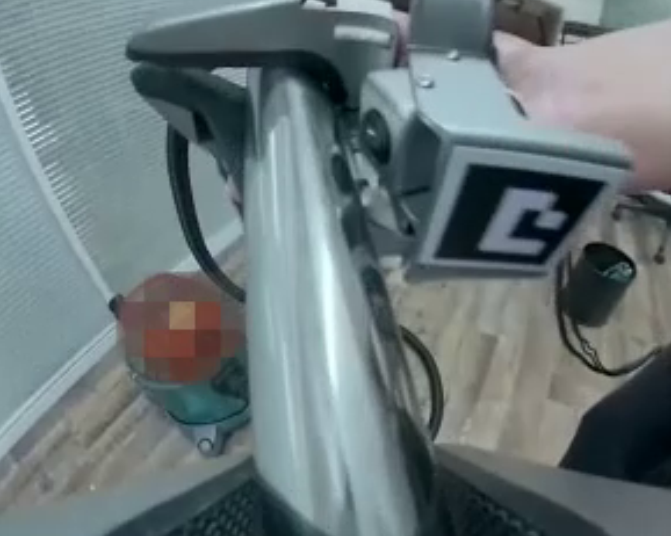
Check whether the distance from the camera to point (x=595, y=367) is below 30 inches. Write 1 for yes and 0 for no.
0
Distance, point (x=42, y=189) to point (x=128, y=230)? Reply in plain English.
It comes to 14.1 inches.
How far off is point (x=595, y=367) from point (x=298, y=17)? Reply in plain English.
Roughly 54.3 inches in a straight line.
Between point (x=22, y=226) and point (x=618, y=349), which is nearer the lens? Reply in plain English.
Point (x=22, y=226) is closer.
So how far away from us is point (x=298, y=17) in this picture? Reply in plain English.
It's about 4.9 inches away.
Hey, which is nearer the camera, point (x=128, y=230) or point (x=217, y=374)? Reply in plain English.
I'd say point (x=217, y=374).
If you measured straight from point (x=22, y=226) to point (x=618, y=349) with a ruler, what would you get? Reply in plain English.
That's roughly 80.9 inches.
